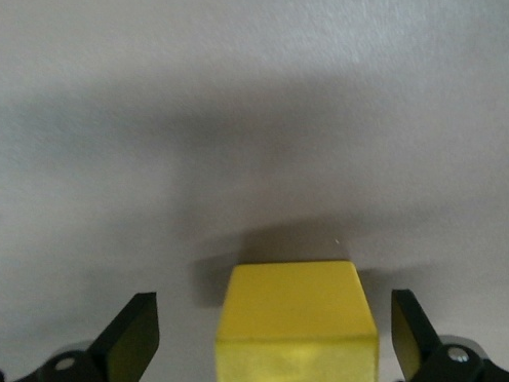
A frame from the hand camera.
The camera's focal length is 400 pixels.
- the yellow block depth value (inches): 4.7
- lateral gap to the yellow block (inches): 0.4 right
